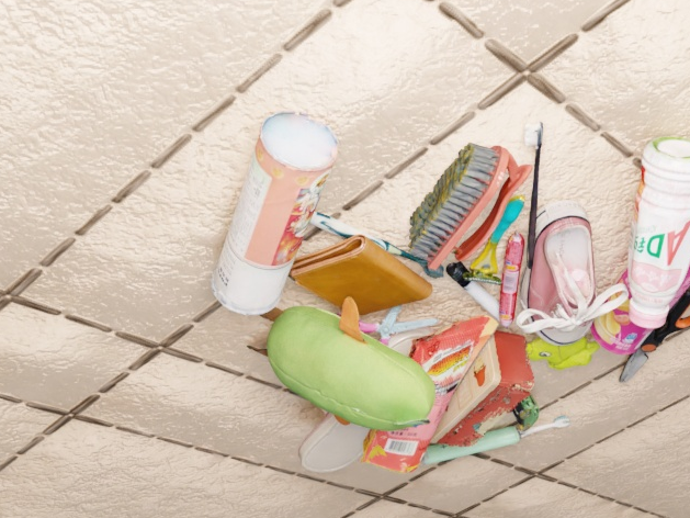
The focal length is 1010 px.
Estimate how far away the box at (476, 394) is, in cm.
125.7
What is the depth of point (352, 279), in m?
1.033
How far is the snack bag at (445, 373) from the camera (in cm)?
117.6
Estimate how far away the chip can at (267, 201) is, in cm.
92.5
